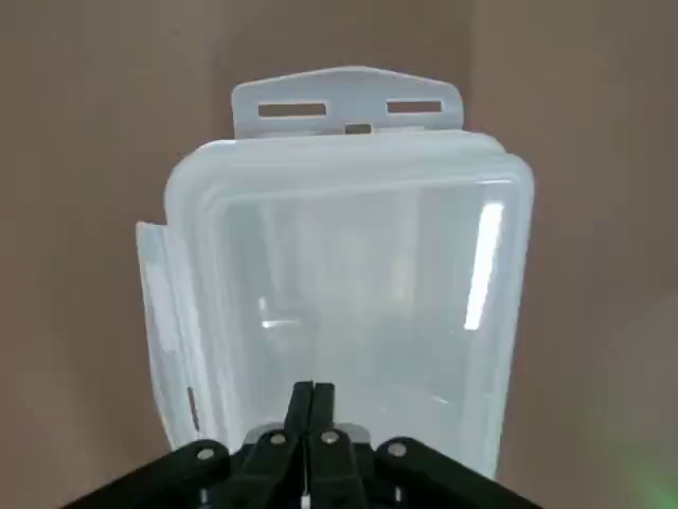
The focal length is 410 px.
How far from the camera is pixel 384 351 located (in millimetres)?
255

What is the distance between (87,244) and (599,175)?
1.257ft

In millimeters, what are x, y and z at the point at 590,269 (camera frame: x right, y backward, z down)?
(208, -339, 11)

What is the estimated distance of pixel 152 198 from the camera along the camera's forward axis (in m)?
0.29

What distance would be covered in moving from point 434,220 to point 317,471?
16.2cm

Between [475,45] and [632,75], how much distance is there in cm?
11.9

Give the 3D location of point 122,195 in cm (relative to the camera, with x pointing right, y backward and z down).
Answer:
(-15.1, -28.3, -4.2)

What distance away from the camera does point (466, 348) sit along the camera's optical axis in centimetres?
25.8

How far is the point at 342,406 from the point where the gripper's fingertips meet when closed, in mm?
110

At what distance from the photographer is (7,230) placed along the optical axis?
0.28 metres

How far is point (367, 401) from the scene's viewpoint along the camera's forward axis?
0.854 ft

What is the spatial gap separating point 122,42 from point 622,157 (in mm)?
357

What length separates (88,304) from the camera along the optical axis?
0.31m

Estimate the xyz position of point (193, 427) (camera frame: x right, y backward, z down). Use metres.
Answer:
(-0.089, -0.246, 0.103)

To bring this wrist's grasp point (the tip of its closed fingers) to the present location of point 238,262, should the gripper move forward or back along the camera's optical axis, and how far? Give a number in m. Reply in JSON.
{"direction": "forward", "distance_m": 0.049}

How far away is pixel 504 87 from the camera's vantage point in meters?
0.28

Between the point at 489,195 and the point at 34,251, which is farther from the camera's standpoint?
the point at 34,251

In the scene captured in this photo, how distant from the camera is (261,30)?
0.26 metres

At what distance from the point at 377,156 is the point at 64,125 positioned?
0.717ft

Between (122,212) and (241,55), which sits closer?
(241,55)

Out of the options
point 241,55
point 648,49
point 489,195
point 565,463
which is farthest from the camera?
point 565,463

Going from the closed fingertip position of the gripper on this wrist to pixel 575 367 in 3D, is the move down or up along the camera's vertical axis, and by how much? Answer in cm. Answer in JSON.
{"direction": "down", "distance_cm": 4.7}

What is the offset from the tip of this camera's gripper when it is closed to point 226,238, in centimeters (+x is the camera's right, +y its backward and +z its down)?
(-4.5, -3.6, -6.3)

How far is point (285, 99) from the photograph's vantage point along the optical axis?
27.1cm

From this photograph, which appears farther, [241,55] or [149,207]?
[149,207]

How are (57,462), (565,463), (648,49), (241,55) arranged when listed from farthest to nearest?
(565,463)
(57,462)
(648,49)
(241,55)

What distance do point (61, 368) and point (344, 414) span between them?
0.767 ft
